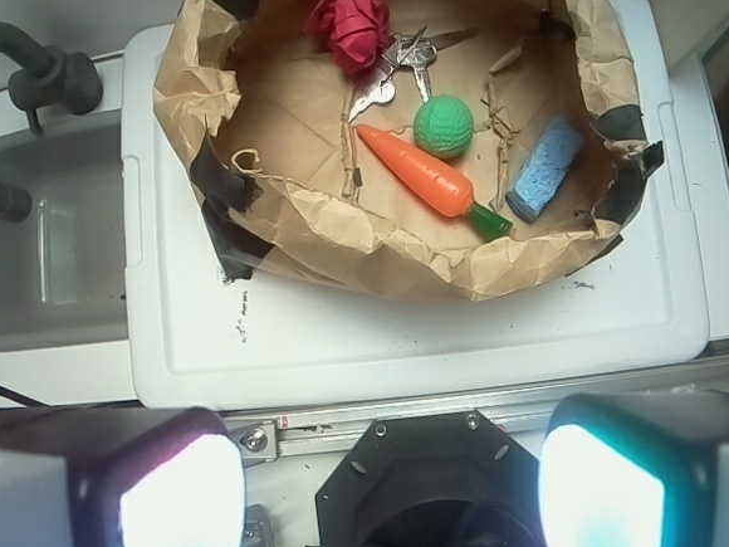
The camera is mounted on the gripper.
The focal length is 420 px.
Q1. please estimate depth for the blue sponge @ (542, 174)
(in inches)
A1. 10.9 inches.

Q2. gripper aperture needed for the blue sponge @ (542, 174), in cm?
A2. 2.7 centimeters.

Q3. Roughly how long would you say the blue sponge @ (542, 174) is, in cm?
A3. 7.2 centimeters.

